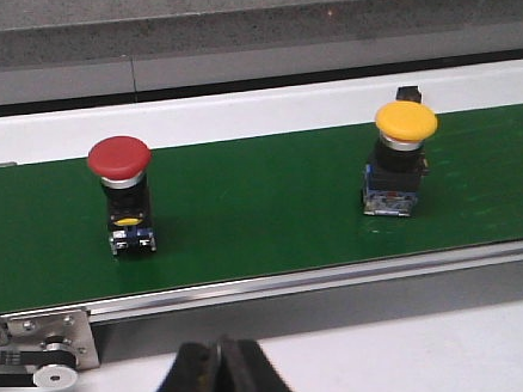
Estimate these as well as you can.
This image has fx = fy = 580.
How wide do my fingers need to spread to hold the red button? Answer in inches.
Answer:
1.4 inches
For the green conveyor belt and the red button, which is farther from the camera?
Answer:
the green conveyor belt
